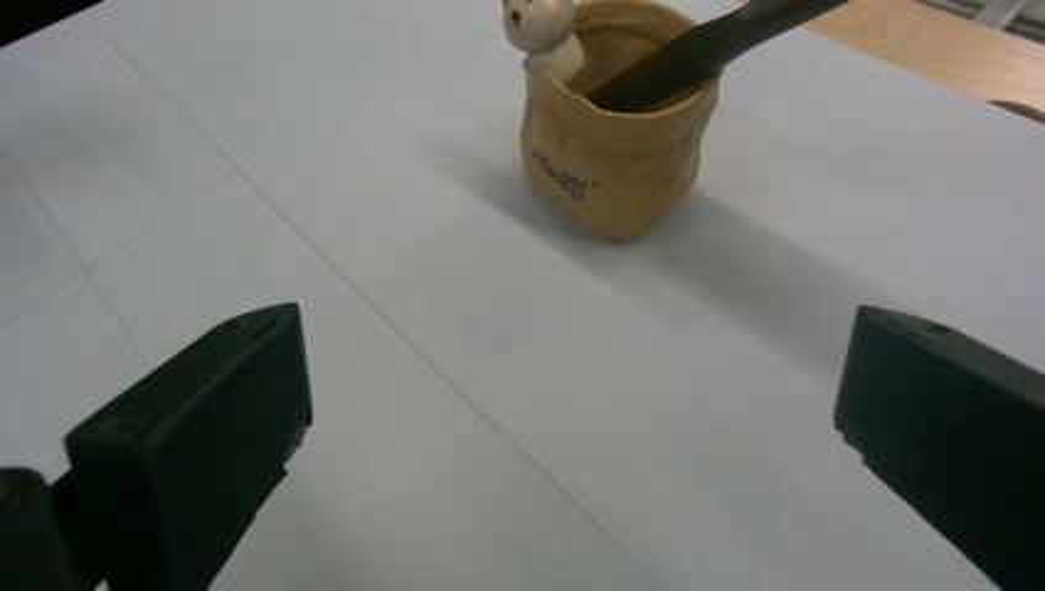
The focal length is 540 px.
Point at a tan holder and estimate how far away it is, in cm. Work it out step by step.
Location: (612, 163)
Edge pixels: (529, 93), (700, 139)
Span in the image = √((700 − 529)² + (139 − 93)²) = 177 px
Physical span ≈ 7.2 cm
Depth = focal length × physical span ÷ span in the image = 540 × 7.2 ÷ 177 = 22.0 cm
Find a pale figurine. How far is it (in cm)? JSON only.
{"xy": [550, 50], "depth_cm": 20.3}
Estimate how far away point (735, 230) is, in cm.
25.4
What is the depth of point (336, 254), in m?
0.268
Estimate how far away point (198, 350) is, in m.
0.074
